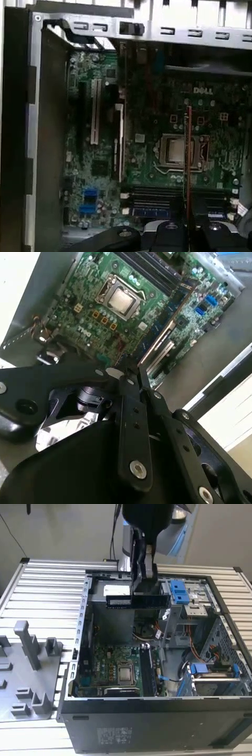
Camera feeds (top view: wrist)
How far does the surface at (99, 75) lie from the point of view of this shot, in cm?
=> about 39.4 cm
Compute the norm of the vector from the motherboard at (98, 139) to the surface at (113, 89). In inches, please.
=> about 2.7 in
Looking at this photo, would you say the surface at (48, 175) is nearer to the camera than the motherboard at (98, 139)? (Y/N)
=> Y
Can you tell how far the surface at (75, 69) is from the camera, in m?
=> about 0.397 m
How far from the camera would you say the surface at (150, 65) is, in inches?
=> about 15.1 in
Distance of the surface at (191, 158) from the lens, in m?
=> about 0.386 m
